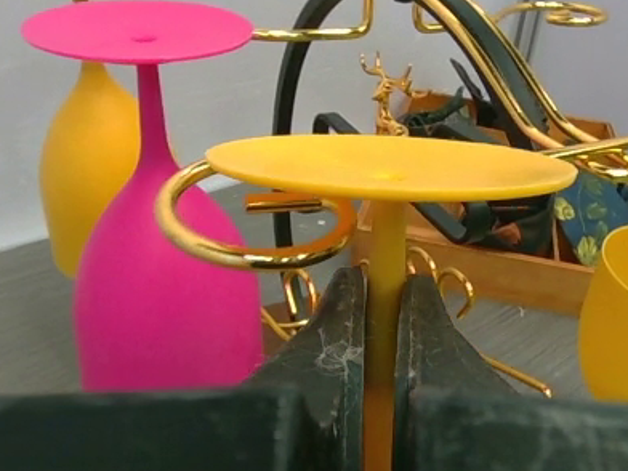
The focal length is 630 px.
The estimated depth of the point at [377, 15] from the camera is seven hundred nine millimetres.
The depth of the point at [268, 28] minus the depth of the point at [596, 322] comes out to three hundred thirty-one millimetres.
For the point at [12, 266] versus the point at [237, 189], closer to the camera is the point at [12, 266].
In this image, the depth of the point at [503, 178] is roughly one hundred ten millimetres.
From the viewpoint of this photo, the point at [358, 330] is one hundred six millimetres away.
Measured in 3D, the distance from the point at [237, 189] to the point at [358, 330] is five hundred sixty-five millimetres.
